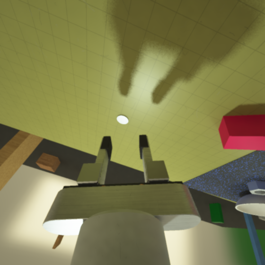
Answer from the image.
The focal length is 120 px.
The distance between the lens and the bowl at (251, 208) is 398 millimetres.
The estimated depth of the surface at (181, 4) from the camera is 109 millimetres.
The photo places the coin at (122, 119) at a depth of 239 millimetres.
